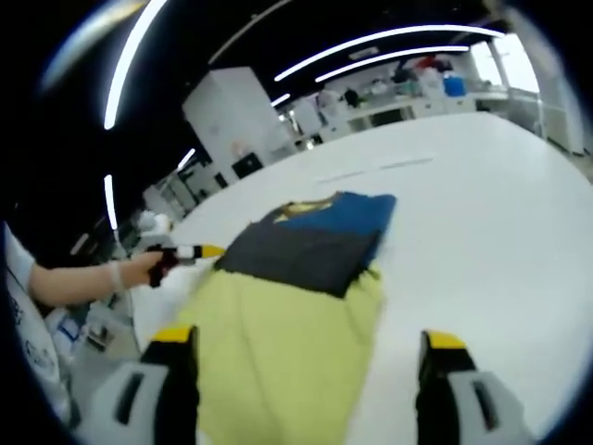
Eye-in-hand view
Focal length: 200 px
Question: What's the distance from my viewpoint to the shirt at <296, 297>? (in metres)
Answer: 0.212

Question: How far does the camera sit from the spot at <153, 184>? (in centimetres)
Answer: 426.6

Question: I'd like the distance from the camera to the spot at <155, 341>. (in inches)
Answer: 2.6

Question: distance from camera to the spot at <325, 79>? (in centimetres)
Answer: 435.1

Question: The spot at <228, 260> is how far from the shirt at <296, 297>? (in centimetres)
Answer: 20.2

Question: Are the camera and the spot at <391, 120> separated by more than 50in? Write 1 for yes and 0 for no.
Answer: 1

